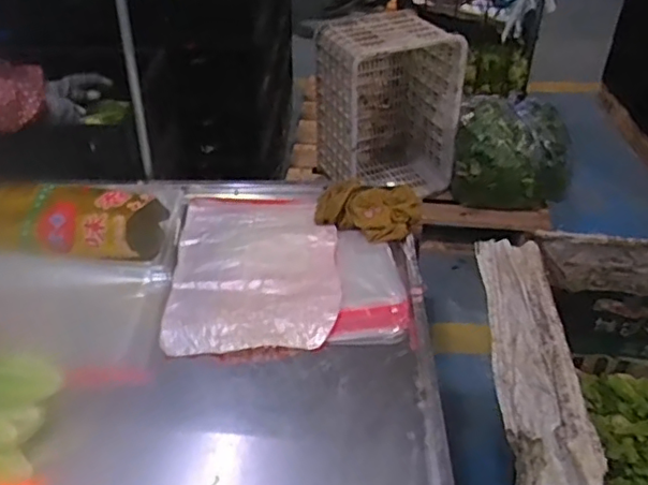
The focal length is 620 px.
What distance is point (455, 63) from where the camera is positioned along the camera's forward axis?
6.200 feet

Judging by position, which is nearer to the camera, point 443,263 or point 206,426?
point 206,426

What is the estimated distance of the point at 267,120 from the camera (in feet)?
6.75

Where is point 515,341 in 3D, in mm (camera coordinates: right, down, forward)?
(356, 184, 1158)

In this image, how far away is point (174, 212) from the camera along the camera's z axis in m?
1.20

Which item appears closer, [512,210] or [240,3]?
[240,3]

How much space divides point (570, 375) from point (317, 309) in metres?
0.43

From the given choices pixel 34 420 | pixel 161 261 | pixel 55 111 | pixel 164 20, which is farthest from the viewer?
pixel 164 20

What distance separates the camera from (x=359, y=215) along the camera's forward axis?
3.684 ft

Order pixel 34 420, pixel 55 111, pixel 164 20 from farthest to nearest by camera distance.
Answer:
pixel 164 20 → pixel 55 111 → pixel 34 420

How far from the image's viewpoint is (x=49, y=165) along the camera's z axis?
50.39 inches

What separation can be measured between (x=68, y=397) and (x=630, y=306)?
1.17m

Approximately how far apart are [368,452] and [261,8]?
1.47 meters

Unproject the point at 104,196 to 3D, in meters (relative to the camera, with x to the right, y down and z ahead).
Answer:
(-0.360, -0.075, 1.024)

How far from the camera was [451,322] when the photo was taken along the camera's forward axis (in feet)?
6.50

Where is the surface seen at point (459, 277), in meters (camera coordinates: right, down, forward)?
(0.448, 0.115, 2.058)

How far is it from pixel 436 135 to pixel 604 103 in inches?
35.20

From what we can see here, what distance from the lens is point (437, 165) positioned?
85.82 inches

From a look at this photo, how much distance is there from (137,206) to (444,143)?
1.31m

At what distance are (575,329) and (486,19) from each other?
116.9 cm

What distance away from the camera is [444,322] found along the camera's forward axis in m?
2.01

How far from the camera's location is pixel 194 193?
1263mm

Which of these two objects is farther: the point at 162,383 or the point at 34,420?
the point at 162,383
